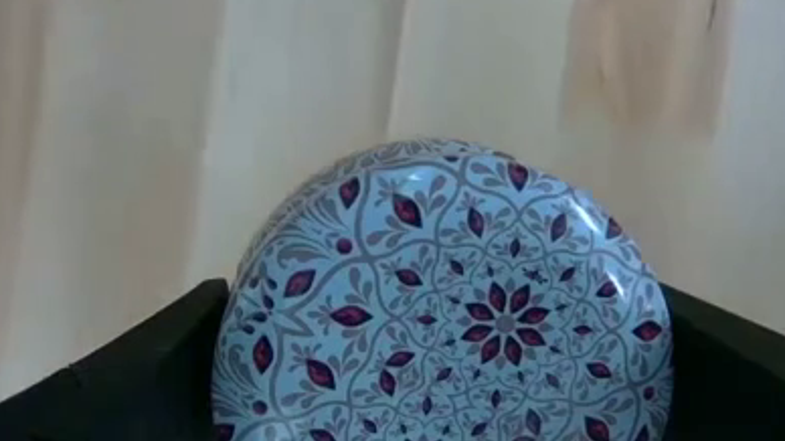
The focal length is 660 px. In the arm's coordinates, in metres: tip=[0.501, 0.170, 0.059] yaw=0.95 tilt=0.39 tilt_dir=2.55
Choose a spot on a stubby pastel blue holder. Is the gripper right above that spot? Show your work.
Stubby pastel blue holder: at (442, 363)
Spot straight below the gripper: (444, 315)
Offset right in the image ≈ -0.002 m
Offset up in the image ≈ -0.002 m
Image right, in the arm's axes = (cos(yaw), sin(yaw)) = (cos(0.95), sin(0.95)) = (0.582, 0.813)
Image up, in the arm's axes = (-sin(yaw), cos(yaw)) = (-0.813, 0.582)
Move = offset right × image right + offset up × image up = -0.002 × (0.582, 0.813) + (-0.002) × (-0.813, 0.582) = (0.000, -0.003) m
Target = tip + move = (0.501, 0.170) + (0.000, -0.003) = (0.501, 0.167) m
Length of the move = √(0.000² + (-0.003)²) = 0.003 m
Lined up (within 0.02 m)? 0.003 < 0.02, so yes
